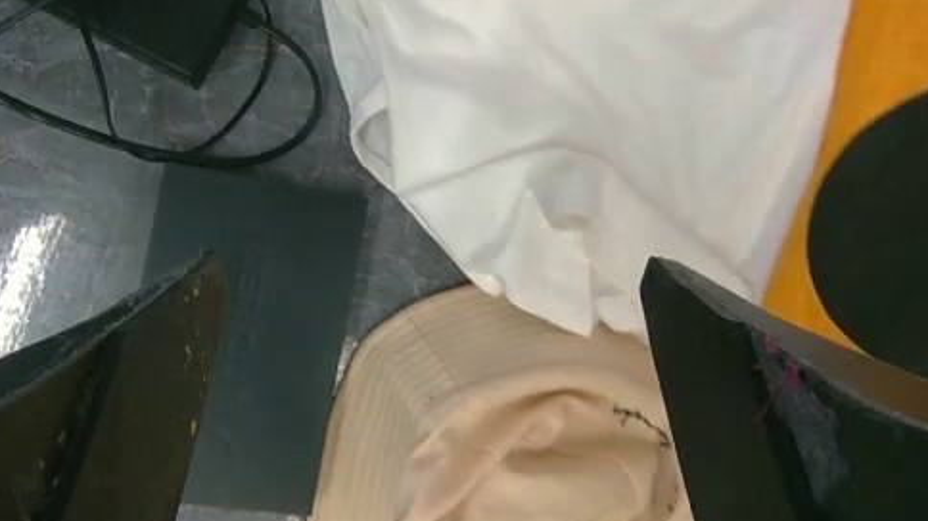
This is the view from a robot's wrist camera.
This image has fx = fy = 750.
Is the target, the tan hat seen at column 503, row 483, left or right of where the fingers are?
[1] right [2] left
1
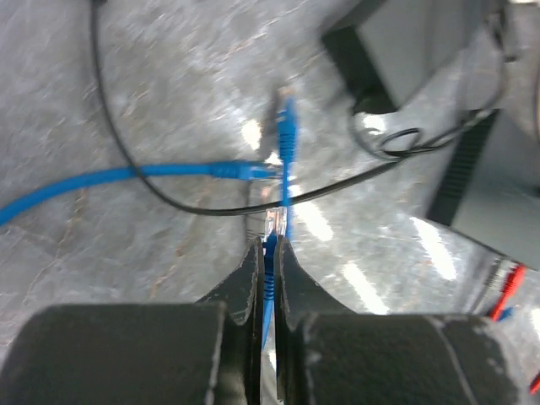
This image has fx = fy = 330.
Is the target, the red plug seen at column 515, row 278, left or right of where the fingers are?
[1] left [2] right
2
